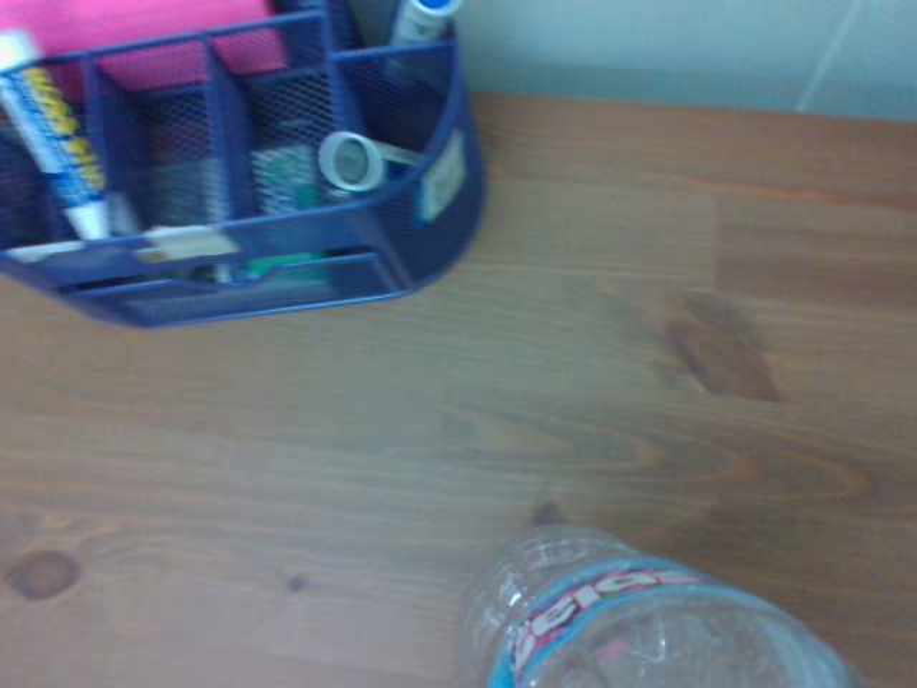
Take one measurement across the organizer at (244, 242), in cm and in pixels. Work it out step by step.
Physical span ≈ 11.9 cm
Opposite edges: (218, 29), (253, 312)
Span in pixels = √((253 - 218)² + (312 - 29)²) = 285 px
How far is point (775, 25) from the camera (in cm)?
36.4
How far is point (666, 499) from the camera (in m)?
0.367
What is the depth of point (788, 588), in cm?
35.8
